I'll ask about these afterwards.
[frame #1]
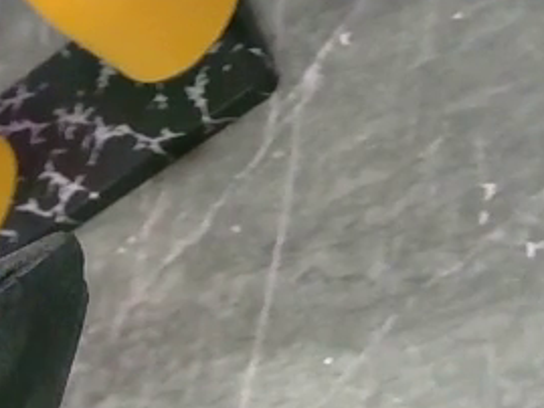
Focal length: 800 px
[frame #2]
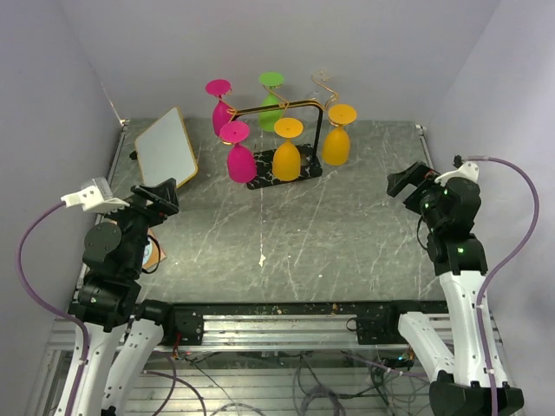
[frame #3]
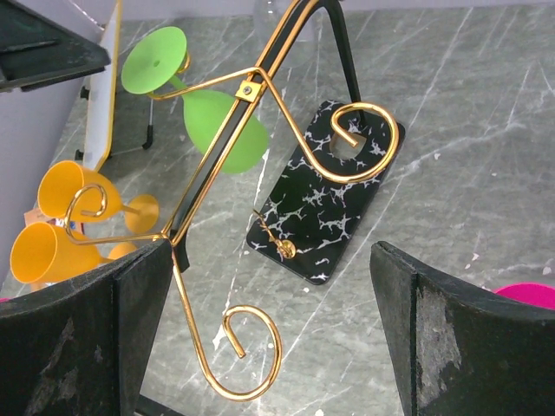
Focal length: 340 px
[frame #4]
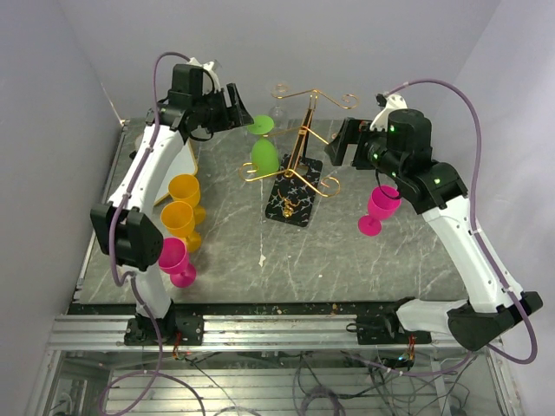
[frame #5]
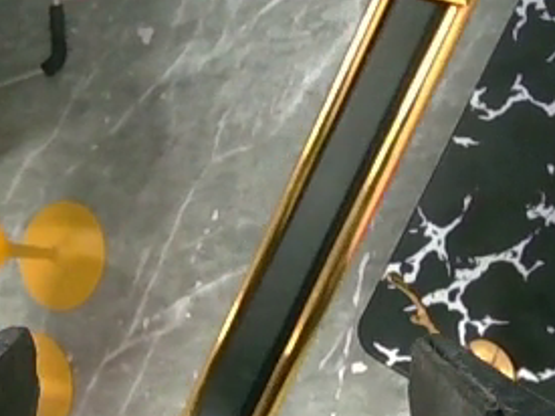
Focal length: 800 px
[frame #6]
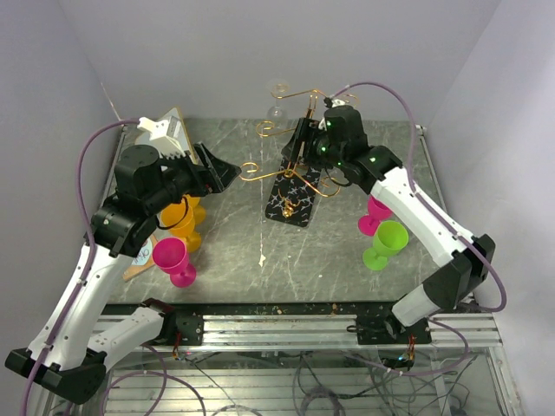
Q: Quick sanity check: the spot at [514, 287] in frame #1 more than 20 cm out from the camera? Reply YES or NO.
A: YES
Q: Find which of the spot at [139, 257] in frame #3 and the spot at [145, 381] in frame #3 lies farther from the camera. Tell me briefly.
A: The spot at [145, 381] in frame #3 is the farther one.
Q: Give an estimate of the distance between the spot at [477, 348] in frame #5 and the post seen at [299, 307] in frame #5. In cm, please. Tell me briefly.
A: approx 25.8 cm
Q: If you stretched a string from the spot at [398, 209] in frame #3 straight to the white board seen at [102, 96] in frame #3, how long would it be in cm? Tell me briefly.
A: Just about 51.9 cm.
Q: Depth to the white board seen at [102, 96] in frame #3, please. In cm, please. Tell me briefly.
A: Roughly 57.8 cm from the viewpoint.
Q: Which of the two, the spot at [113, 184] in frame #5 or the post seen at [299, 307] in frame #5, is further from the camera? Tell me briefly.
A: The spot at [113, 184] in frame #5 is further.
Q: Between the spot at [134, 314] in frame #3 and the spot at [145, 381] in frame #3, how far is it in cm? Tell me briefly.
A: I'd say 51.9 cm.
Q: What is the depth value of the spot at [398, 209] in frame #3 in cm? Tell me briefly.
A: I'd say 48.0 cm.
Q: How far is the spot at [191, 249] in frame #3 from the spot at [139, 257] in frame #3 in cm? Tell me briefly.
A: Roughly 46.9 cm.
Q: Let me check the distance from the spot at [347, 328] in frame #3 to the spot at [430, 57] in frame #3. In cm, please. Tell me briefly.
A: roughly 42.5 cm
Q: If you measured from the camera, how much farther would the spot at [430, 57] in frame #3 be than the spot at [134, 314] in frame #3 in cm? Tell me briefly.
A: Close to 41.6 cm.
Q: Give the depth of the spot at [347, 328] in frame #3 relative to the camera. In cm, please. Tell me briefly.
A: The spot at [347, 328] in frame #3 sits about 46.0 cm away.
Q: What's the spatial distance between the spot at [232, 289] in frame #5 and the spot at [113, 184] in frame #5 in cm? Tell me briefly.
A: 11.6 cm
